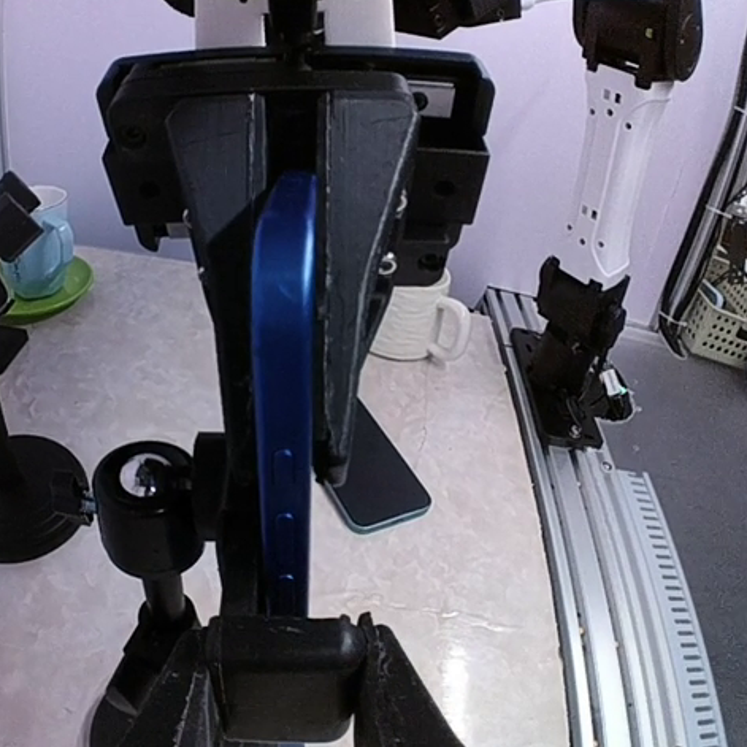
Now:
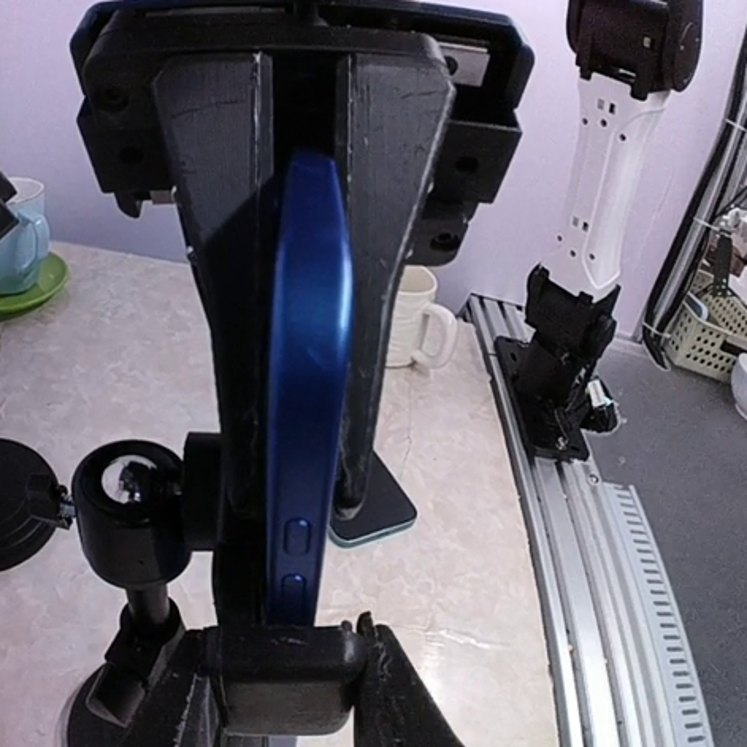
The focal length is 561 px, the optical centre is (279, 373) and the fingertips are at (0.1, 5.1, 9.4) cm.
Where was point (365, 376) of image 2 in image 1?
[345, 349]
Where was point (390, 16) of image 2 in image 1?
[367, 60]
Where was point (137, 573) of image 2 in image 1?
[152, 562]
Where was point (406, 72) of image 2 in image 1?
[376, 103]
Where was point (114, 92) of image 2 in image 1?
[135, 131]
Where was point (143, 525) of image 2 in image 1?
[158, 515]
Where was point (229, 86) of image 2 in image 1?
[228, 121]
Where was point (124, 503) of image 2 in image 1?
[141, 496]
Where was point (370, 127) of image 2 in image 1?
[345, 148]
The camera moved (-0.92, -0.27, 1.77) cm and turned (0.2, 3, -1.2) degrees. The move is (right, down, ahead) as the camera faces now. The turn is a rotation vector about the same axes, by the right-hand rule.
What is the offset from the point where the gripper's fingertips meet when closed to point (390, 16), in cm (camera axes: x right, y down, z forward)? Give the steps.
Match in image 1: (367, 60)
Lens distortion: too large to triangulate
Depth by eye ≈ 9.9 cm
Right of the camera ≈ 2.3 cm
Down from the camera ≈ -7.5 cm
Offset = (right, down, depth) - fingertips = (2.3, -7.5, 9.9) - (0.1, 5.1, 9.4) = (2.2, -12.6, 0.5) cm
Between the fingers? no
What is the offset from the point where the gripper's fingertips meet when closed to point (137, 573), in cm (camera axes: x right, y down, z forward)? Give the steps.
Match in image 1: (152, 562)
Lens distortion: too large to triangulate
Depth by eye ≈ 14.2 cm
Right of the camera ≈ -3.8 cm
Down from the camera ≈ 5.4 cm
Offset = (right, down, depth) - fingertips = (-3.8, 5.4, 14.2) - (0.1, 5.1, 9.4) = (-3.9, 0.3, 4.8) cm
Between the fingers? no
